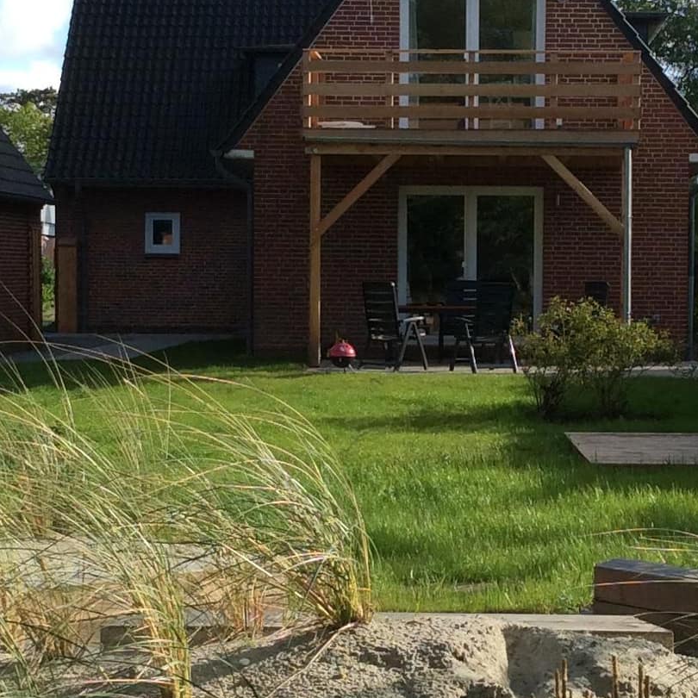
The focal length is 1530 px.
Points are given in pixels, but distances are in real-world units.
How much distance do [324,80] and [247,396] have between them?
29.1 feet

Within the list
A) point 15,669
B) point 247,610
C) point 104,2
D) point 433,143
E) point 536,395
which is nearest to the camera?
point 15,669

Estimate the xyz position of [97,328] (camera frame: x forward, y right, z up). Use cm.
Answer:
(2444, -392, 32)

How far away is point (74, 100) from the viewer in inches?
961

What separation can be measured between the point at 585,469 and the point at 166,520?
4988mm

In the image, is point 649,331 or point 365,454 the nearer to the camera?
point 365,454

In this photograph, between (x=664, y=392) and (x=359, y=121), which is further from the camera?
(x=359, y=121)

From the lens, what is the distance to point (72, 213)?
2428cm

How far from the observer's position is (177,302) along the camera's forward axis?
80.3 feet

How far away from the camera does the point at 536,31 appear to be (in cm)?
2050

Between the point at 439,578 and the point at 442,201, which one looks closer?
the point at 439,578

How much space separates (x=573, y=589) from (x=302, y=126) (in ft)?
49.5

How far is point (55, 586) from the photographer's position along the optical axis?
3525 mm

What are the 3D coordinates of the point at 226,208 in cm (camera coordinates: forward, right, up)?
(2430, -191, 220)

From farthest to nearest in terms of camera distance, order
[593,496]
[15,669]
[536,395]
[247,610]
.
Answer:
[536,395] > [593,496] > [247,610] > [15,669]

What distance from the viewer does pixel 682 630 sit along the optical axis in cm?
420

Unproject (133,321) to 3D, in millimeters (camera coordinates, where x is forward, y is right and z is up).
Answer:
(24516, -3385, 427)

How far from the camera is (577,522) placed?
21.4 feet

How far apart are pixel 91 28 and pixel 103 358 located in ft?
69.7

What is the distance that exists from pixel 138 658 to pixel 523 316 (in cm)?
1433

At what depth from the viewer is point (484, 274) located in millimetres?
21194

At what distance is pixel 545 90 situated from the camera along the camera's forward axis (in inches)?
752

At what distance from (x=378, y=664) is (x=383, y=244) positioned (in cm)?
1760
